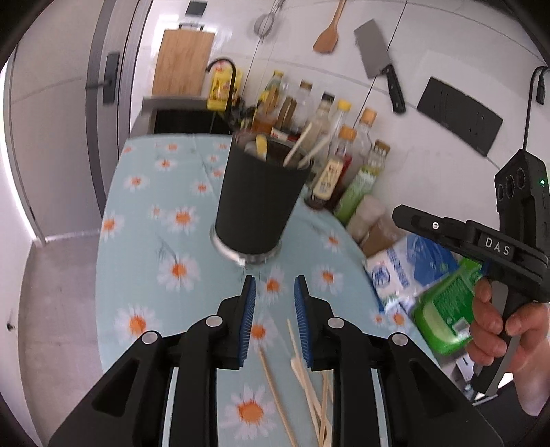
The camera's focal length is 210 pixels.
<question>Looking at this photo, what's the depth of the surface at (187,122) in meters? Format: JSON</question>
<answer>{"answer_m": 0.889}</answer>
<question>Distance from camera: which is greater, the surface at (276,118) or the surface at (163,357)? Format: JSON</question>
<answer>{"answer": "surface at (276,118)"}</answer>
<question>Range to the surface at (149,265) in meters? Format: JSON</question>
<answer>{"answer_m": 0.255}</answer>
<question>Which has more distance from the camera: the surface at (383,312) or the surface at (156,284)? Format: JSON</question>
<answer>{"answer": "surface at (383,312)"}</answer>
